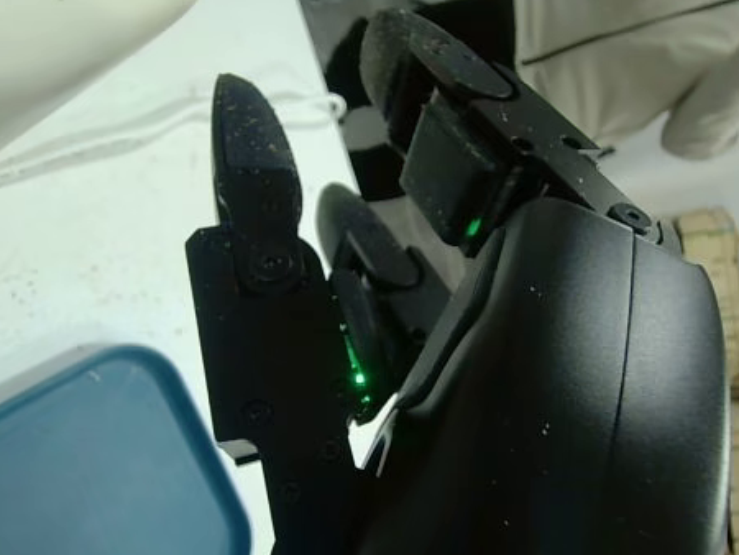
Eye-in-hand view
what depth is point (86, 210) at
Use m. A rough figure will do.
0.27 meters.
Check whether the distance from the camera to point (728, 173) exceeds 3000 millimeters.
Nope.
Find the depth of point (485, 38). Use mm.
803 millimeters.
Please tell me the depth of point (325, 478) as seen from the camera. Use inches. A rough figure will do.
3 inches.
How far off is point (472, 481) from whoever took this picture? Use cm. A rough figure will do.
6 centimeters.
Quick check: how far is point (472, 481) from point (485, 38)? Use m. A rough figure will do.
0.86 meters.
